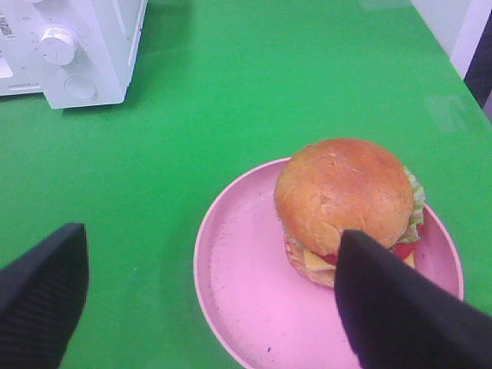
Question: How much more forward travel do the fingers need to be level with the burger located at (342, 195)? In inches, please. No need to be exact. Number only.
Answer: 6

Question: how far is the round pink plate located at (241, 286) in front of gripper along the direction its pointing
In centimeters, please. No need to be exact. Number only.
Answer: 19

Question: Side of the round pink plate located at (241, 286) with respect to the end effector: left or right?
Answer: right

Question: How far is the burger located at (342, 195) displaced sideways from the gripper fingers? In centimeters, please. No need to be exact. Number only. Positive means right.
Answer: +9

